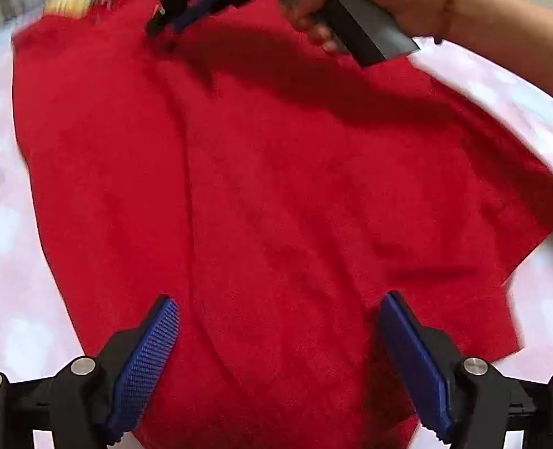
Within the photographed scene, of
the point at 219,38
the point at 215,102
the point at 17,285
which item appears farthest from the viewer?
the point at 219,38

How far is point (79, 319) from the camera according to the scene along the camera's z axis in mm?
147

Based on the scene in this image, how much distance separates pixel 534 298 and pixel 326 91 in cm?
21.8

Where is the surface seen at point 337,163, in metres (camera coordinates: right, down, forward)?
(0.038, -0.038, 0.209)

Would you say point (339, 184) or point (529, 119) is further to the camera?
point (529, 119)

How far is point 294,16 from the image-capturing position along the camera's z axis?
0.205m

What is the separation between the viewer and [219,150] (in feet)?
0.675

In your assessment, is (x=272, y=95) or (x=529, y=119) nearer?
(x=272, y=95)

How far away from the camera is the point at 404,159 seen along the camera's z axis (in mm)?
215

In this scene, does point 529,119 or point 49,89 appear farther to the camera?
point 529,119

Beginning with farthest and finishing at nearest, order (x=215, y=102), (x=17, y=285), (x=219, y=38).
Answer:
(x=219, y=38), (x=215, y=102), (x=17, y=285)

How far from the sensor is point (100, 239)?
17.0 cm

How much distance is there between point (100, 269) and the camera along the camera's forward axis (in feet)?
0.527

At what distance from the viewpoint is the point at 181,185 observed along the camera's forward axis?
0.197 metres

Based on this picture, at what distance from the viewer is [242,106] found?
0.233 metres

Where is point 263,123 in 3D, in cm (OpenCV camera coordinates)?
(-0.9, -6.8, 22.6)

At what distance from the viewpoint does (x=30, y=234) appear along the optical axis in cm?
19.0

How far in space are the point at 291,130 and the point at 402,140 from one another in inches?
3.10

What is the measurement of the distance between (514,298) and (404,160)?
0.121 metres

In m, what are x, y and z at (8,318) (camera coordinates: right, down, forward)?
(-0.166, 0.060, 0.159)

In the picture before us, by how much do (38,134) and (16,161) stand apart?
1.40 inches

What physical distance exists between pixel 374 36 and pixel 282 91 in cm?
8.5

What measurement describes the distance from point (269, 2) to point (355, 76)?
169mm
